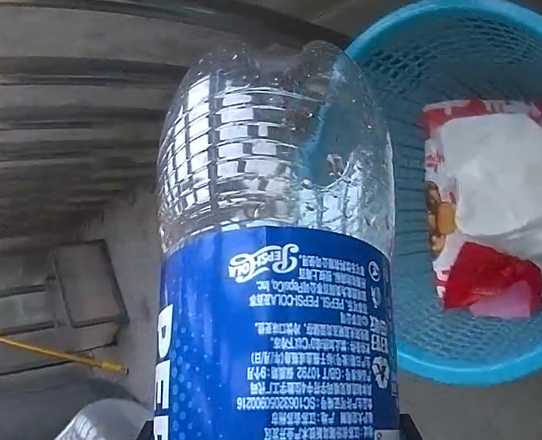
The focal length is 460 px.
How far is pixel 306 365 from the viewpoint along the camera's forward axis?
80 mm

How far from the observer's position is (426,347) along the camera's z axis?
1.033 ft

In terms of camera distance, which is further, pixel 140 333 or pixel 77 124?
pixel 140 333

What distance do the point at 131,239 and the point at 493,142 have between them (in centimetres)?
113.7

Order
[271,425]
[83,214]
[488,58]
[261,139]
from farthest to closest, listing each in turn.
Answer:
[83,214] > [488,58] > [261,139] > [271,425]

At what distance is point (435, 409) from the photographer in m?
0.499

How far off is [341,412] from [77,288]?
1.413 meters

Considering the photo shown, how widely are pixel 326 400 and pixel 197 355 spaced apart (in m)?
0.026

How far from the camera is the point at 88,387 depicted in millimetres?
1308

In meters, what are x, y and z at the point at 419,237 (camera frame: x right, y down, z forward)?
(0.137, 0.013, 0.409)

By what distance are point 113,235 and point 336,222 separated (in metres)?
1.405

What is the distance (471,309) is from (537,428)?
0.621ft

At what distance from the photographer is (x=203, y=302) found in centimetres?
9.0

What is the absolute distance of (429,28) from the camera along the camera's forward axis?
0.280 m

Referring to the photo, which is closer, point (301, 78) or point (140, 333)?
point (301, 78)

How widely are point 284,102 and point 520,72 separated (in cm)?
25.7

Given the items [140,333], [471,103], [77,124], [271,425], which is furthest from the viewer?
[140,333]

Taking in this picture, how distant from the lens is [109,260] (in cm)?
144.5

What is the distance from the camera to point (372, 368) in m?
0.086

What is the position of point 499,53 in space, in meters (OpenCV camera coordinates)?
(0.154, -0.123, 0.276)

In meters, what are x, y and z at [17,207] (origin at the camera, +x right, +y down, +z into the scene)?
(-0.761, -0.070, 1.241)

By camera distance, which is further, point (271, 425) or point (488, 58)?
point (488, 58)

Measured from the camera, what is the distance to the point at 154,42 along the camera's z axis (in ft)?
2.069
